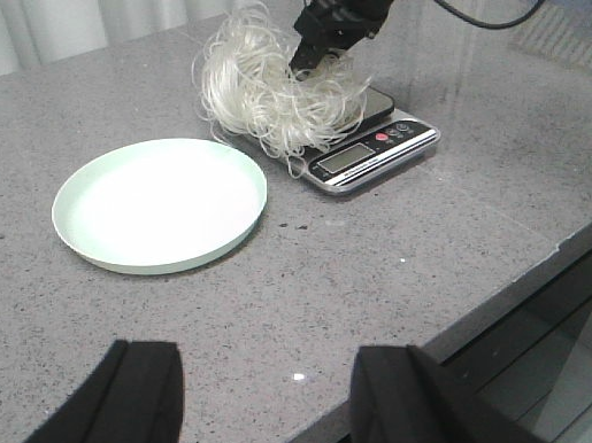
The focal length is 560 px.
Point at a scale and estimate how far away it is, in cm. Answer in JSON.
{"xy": [391, 137], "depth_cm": 54.2}
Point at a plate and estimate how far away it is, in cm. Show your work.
Pixel: (153, 207)
Opposite edges: (53, 206), (263, 206)
Size in pixels = 263 - 53 = 210 px
Physical size: about 17.8 cm
Distance from the camera = focal length * physical size / size in pixels = 560 * 17.8 / 210 = 47.5 cm
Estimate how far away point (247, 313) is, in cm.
40.6
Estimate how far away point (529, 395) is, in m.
0.766
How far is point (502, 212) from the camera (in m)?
0.483
